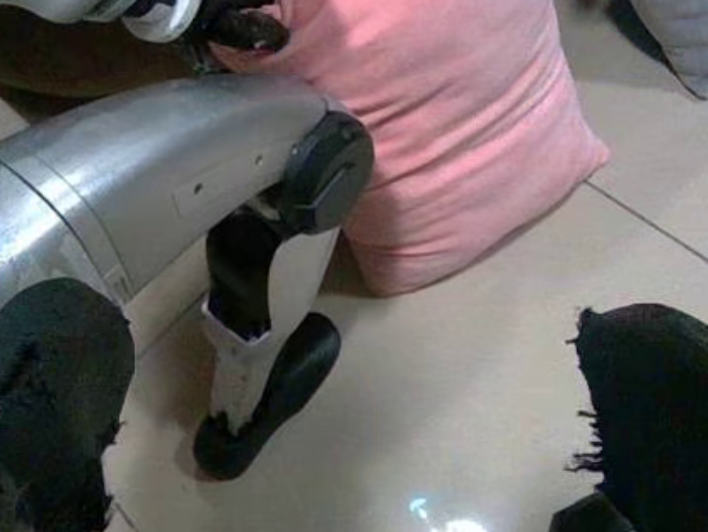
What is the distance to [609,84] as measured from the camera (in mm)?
751

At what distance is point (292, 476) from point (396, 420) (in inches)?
4.51

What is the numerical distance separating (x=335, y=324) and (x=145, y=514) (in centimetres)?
26.9

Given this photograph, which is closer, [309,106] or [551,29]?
[309,106]

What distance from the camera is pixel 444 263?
673 millimetres

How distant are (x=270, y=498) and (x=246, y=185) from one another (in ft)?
1.266

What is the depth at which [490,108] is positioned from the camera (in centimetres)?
54.9

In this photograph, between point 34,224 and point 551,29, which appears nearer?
point 34,224

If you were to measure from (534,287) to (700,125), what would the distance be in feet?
0.775

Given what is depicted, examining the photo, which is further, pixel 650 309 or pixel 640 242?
pixel 640 242

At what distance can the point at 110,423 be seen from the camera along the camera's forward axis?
8.8cm

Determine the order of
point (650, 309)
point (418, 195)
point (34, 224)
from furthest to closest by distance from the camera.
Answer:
point (418, 195) > point (34, 224) > point (650, 309)

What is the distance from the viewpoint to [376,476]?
2.158 ft

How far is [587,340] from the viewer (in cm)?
10.7

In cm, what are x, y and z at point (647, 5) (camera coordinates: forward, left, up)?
(69.2, -28.3, 25.2)

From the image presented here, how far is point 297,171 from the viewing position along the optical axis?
1.406ft

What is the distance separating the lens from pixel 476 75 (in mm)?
515

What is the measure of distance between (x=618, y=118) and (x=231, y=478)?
536 millimetres

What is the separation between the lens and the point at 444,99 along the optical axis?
1.665ft

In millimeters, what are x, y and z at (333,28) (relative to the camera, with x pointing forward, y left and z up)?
(429, 13, 147)

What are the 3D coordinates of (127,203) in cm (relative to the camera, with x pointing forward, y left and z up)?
(30.2, 10.1, 2.7)

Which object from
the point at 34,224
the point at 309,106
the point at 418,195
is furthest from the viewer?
the point at 418,195

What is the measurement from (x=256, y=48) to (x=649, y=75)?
1.620 feet
